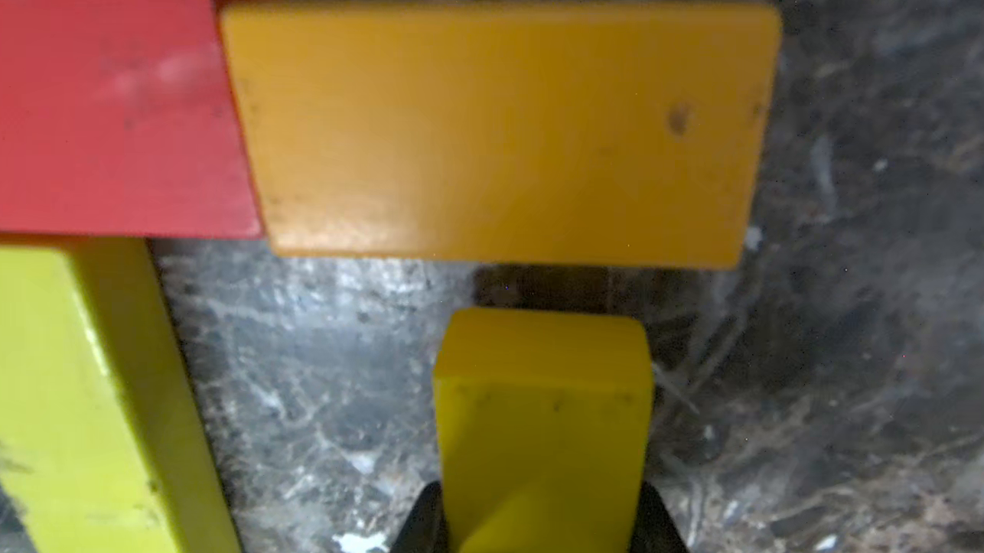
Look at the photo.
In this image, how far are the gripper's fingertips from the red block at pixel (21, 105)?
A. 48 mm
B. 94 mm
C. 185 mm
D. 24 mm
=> B
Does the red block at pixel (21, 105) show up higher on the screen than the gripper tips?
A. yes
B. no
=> A
